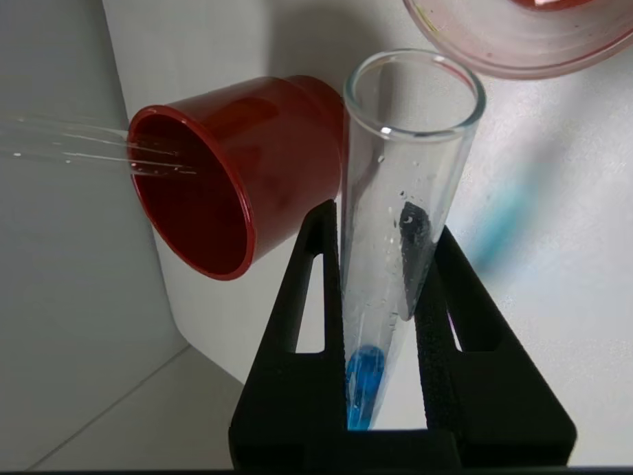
the depth at the container at [539, 34]?

From the lens, the container at [539, 34] is about 0.158m away.

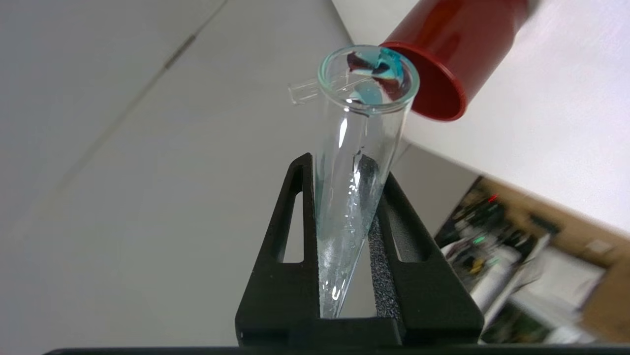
the depth at the dark red cup at [453, 44]?

From the lens, the dark red cup at [453, 44] is about 0.204m away.

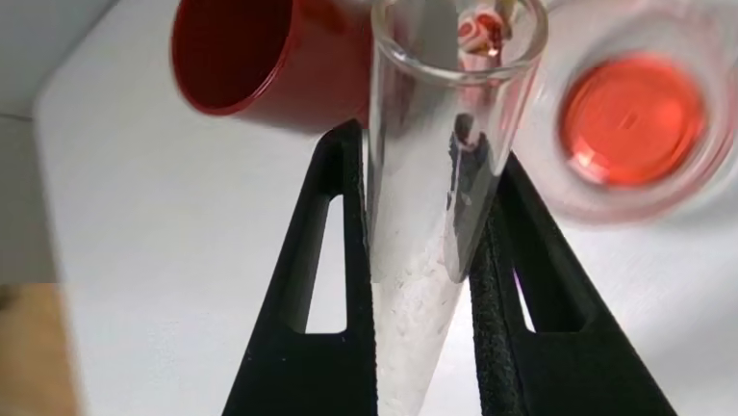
the depth at the spot at [265, 379]?

From the lens, the spot at [265, 379] is about 0.077m away.

